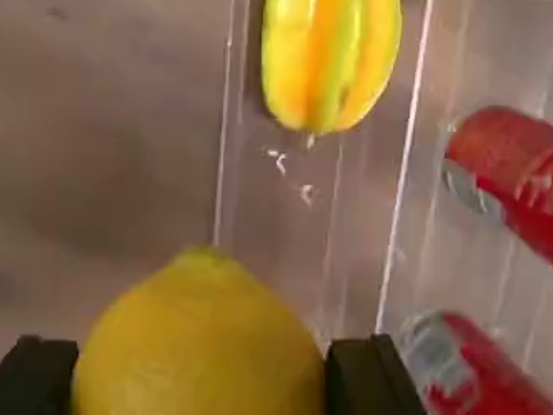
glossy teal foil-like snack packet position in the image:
not in view
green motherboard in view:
0
larger ribbed yellow fruit pixel:
(330, 25)
the point at (190, 235) distance from viewpoint (inches):
15
